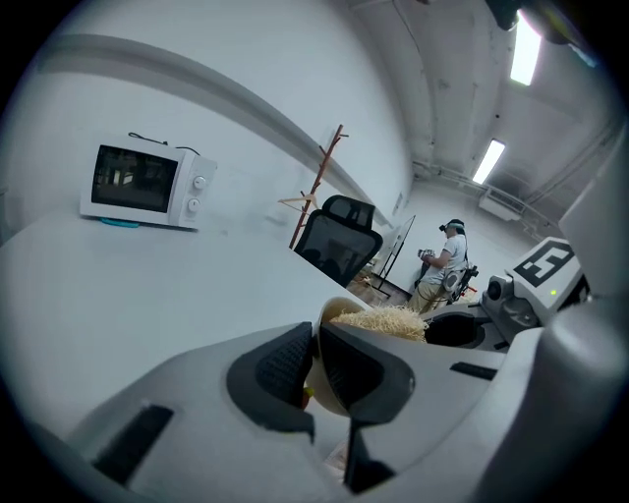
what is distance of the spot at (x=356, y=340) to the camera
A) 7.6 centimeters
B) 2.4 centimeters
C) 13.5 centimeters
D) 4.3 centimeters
A)
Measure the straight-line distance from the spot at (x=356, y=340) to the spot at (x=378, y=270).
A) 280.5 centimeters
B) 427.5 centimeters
B)
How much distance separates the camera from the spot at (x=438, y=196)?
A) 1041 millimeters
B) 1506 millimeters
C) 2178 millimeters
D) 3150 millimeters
D)
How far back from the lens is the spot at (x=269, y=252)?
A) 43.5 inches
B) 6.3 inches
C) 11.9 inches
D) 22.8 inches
D)
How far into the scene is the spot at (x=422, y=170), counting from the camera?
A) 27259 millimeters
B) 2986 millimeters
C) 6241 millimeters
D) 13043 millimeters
B)
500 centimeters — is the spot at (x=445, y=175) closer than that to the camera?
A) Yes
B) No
A)
